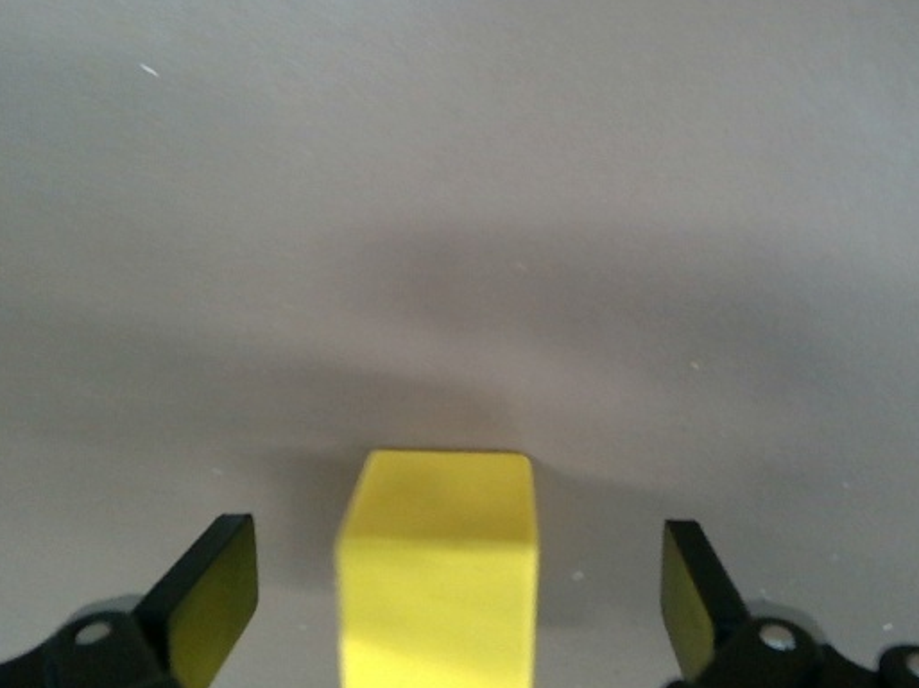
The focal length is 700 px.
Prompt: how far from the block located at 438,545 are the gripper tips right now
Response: 0.9 centimeters, roughly.

